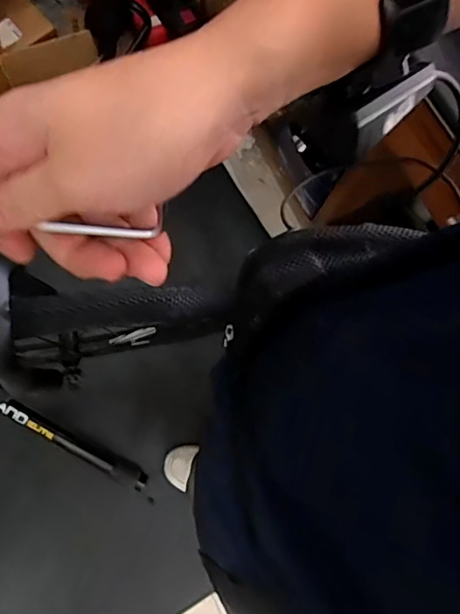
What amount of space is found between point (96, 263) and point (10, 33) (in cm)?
144.5

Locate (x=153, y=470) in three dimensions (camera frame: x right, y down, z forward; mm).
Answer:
(-196, 392, 1378)

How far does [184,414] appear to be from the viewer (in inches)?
54.03

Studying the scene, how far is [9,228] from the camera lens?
0.210m

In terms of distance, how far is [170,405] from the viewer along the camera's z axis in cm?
139.2

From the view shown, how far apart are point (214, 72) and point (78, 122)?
0.051m

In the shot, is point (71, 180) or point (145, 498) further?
point (145, 498)

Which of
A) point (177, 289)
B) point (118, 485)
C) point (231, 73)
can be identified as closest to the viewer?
point (231, 73)

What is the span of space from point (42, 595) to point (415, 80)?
1461 millimetres

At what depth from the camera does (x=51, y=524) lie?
135.2 cm

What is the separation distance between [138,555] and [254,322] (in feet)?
3.829

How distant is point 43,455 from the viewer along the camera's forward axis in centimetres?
130.7

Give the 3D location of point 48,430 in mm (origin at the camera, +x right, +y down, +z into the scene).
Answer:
(-440, 284, 1299)

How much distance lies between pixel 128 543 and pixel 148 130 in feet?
4.571

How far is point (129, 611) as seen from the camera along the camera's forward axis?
140.0cm

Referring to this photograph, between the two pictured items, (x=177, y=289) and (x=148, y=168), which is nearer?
(x=148, y=168)

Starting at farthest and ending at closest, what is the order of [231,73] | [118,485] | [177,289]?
[118,485] > [177,289] > [231,73]

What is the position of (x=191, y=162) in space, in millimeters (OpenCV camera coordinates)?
(-14, -53, 181)

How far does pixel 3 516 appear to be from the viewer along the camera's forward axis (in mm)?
1315

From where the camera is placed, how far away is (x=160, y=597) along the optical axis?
1407 millimetres

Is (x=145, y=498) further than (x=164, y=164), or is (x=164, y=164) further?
(x=145, y=498)

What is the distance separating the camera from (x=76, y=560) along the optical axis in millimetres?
1376

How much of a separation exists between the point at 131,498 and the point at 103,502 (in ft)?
0.226
